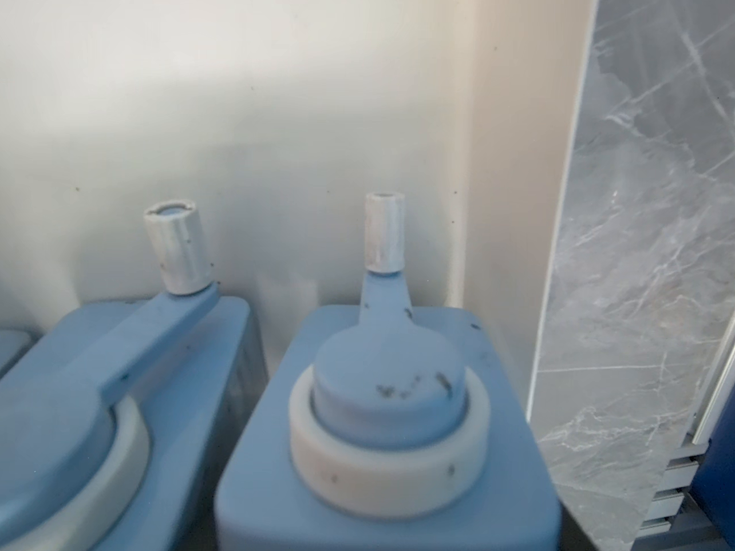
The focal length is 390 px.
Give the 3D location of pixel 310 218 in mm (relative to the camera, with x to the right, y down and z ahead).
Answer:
(-17, -17, 120)

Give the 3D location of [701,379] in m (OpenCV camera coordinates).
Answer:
(0.161, 0.046, 0.180)

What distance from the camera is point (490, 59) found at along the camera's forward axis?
9.6 centimetres

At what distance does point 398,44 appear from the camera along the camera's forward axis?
0.326ft

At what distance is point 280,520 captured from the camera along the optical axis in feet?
0.19

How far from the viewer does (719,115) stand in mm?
120

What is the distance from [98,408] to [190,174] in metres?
0.06

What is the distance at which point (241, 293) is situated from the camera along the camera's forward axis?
0.425 feet

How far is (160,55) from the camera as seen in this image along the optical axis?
9.6 cm

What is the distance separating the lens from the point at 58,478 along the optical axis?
0.214 feet

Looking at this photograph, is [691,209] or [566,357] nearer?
[691,209]

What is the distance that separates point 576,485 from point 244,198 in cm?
21.7

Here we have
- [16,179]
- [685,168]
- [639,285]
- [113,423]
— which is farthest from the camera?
[639,285]

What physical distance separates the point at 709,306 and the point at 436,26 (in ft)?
0.53

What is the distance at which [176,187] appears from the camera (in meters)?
0.11

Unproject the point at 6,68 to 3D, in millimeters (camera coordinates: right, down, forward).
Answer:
(-87, -47, 95)

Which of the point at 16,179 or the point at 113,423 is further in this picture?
the point at 16,179

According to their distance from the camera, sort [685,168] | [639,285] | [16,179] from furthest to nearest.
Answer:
[639,285] > [685,168] > [16,179]

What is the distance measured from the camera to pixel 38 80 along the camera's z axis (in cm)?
9.7

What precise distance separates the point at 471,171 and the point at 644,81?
6.1cm

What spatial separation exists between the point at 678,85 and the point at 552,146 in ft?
0.25

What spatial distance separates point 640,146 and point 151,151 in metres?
0.15
